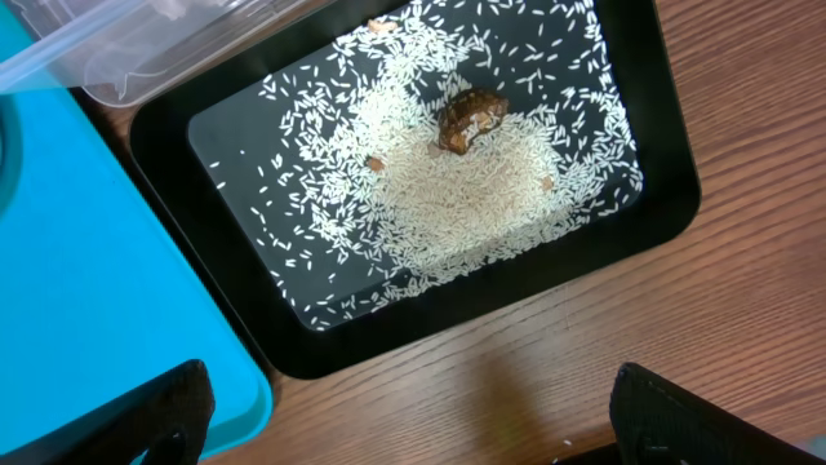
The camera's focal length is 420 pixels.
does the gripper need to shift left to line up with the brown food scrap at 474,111 no
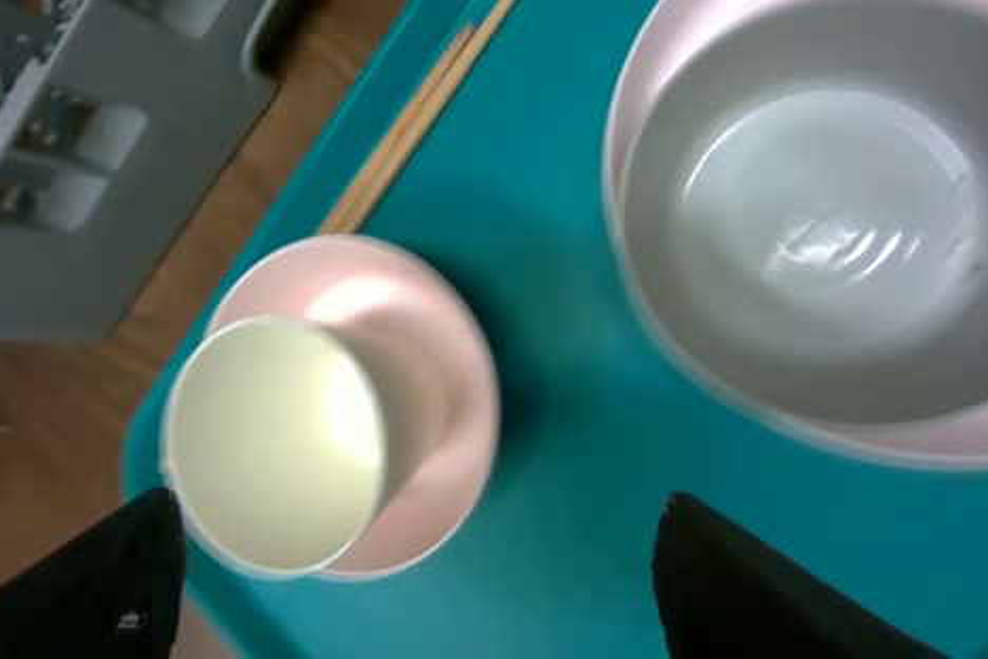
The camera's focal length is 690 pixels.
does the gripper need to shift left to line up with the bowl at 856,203 no
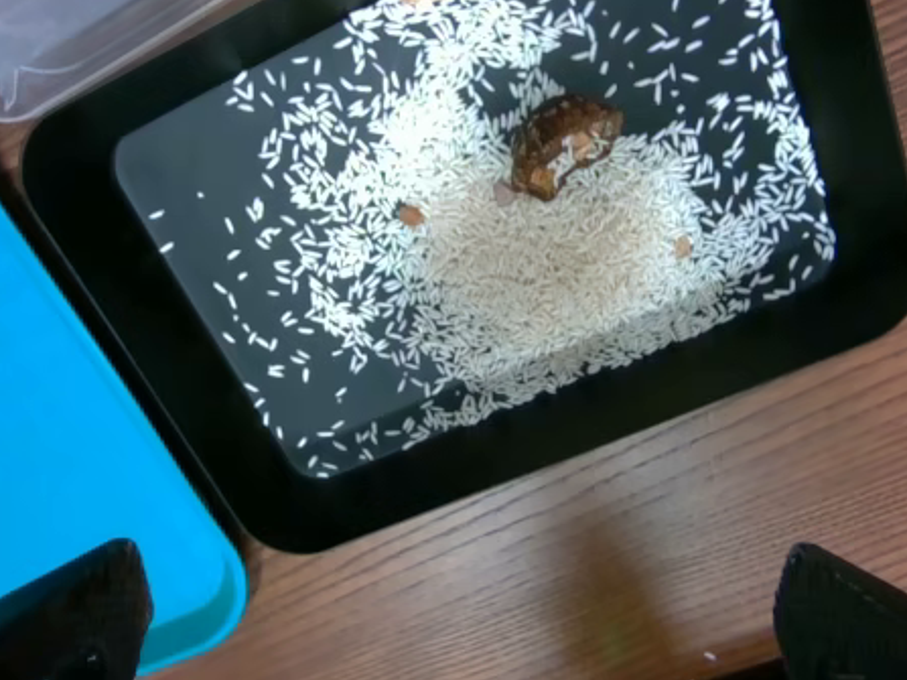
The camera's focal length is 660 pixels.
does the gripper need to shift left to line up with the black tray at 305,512 yes
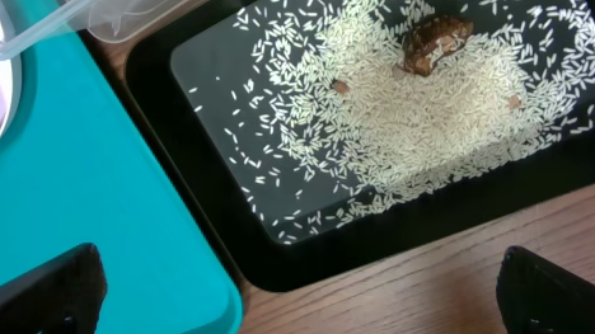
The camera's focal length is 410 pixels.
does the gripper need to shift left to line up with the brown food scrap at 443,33 no
